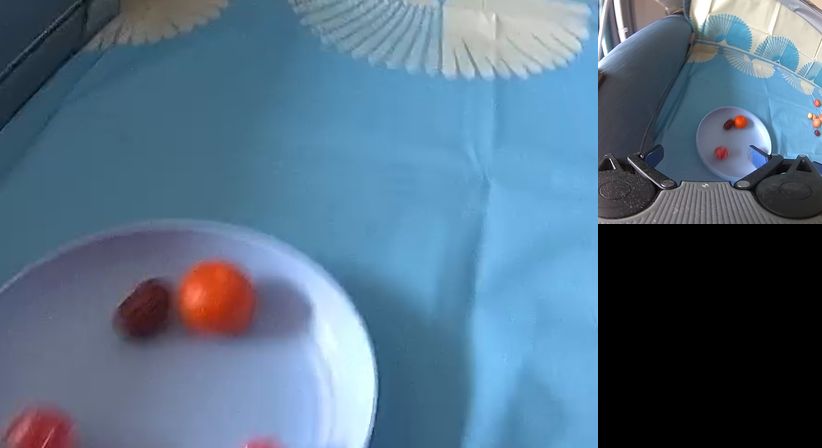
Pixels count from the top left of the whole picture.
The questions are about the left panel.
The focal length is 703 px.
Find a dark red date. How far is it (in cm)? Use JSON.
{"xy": [144, 310], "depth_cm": 32.8}
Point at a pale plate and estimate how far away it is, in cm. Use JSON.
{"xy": [333, 350], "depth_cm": 30.9}
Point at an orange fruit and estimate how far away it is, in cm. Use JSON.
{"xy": [217, 299], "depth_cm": 32.1}
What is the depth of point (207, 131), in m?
0.444
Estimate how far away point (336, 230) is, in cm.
38.1
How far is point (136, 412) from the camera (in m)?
0.307
